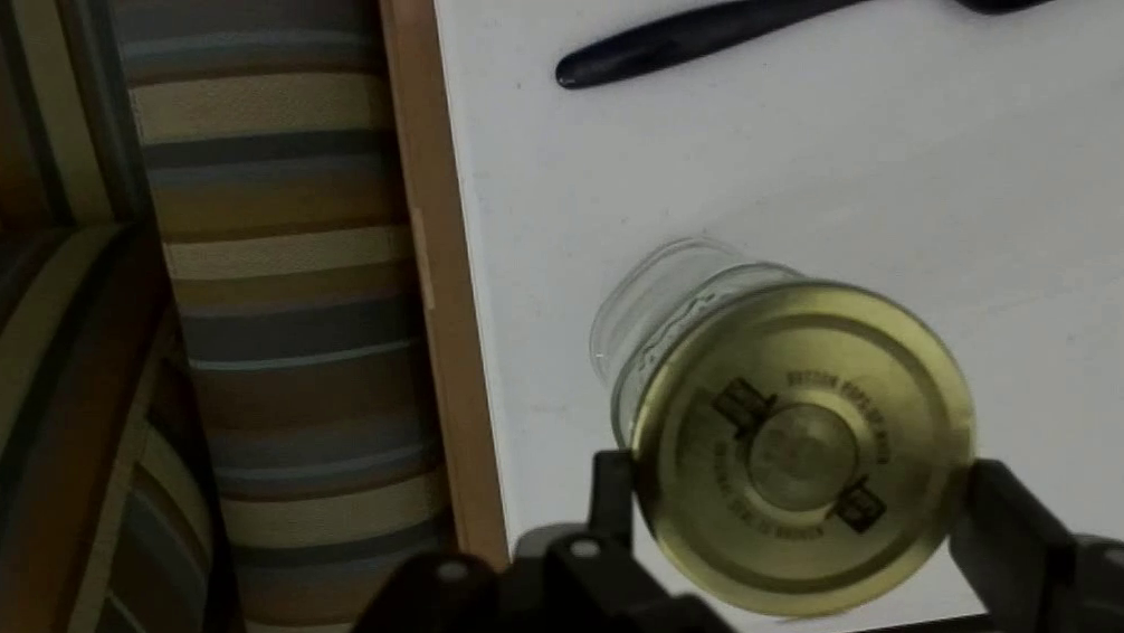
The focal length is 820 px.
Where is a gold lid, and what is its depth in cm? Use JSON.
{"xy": [801, 440], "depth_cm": 15.6}
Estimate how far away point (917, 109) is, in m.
0.362
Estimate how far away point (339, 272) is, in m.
0.396
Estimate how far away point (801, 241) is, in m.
0.372
